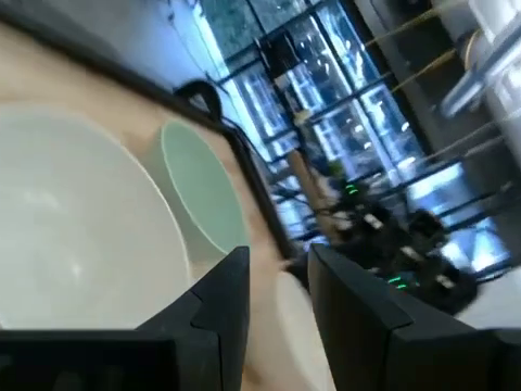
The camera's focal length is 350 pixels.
distance left right from fingers to the green bowl at (204, 201), in cm? Return JSON. Count right as positive.
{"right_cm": -5.9}
how far in front of the tool tip is the green bowl at (204, 201), along the approach
Use cm. Return JSON.
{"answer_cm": 29.5}
